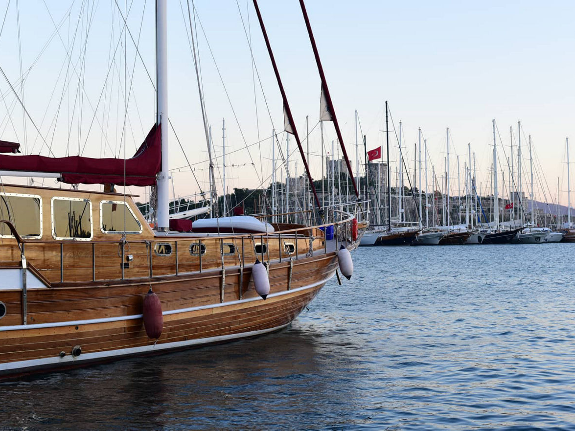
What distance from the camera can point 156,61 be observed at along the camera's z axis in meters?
13.5

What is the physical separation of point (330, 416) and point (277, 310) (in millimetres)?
5204

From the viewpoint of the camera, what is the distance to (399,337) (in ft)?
51.6

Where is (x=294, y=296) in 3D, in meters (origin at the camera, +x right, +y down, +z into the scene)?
(0.17, 1.96, 14.34)

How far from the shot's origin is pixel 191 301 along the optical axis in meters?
11.8

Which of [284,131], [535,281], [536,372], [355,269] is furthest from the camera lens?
[355,269]

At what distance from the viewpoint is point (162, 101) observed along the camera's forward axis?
13.4 metres

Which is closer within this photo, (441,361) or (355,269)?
(441,361)

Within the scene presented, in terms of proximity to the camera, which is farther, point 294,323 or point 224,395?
point 294,323

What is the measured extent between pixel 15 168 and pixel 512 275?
31720mm

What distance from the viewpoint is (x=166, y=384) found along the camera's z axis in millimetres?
10651

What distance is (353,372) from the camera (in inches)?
468

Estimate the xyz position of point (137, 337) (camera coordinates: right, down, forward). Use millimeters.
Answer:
(-2888, 2352, 11410)

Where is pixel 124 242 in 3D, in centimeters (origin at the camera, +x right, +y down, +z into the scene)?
(-307, 51, 1115)

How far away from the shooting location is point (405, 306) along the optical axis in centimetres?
2204

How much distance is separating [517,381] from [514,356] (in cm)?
223

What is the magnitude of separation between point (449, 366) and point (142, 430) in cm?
676

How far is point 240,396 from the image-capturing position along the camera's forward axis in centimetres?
1008

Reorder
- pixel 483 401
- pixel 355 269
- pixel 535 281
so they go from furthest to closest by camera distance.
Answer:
1. pixel 355 269
2. pixel 535 281
3. pixel 483 401

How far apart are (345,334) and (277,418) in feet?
24.2

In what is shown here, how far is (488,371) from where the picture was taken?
12018mm

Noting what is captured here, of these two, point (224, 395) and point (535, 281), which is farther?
point (535, 281)

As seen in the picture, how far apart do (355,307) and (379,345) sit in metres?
7.19
